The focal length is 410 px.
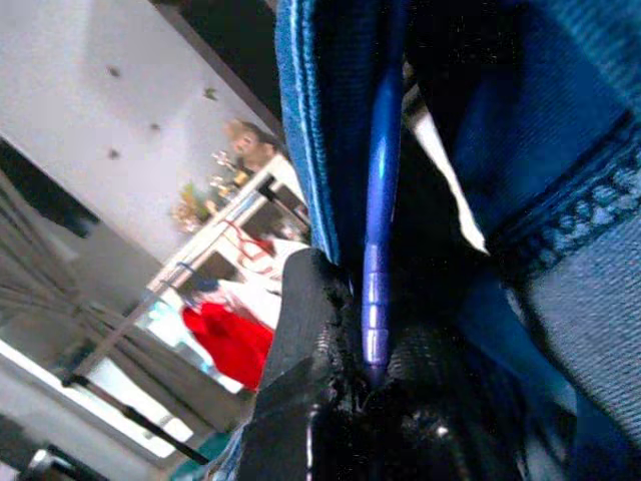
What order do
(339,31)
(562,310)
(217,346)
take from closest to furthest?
(339,31) → (562,310) → (217,346)

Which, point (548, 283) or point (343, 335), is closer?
point (343, 335)

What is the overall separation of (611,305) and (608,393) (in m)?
0.028

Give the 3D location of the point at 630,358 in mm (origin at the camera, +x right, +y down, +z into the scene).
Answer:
(67, 27, 86)

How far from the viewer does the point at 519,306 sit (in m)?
0.103

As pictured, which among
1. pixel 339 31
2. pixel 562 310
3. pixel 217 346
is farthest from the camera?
pixel 217 346

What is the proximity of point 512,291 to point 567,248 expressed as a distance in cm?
1.9

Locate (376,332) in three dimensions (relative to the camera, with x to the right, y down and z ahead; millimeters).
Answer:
(9, 15, 63)

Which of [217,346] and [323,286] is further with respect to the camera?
[217,346]

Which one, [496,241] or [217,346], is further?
[217,346]

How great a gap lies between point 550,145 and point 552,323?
41 mm

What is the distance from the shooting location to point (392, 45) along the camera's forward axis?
0.065 metres

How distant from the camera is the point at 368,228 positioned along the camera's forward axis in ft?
0.224

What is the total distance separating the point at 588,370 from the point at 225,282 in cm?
88.1

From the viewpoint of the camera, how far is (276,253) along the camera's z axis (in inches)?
36.52

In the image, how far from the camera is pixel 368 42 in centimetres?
6.0

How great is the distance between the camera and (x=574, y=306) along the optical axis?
9.0 centimetres

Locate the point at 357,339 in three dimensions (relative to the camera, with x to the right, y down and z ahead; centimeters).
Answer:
(0.6, 1.7, 6.4)

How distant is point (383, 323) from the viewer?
64mm

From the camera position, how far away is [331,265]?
3.11 inches

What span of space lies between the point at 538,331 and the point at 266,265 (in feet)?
2.803

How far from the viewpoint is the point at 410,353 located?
6.3 cm

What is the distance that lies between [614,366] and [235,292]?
0.872 m
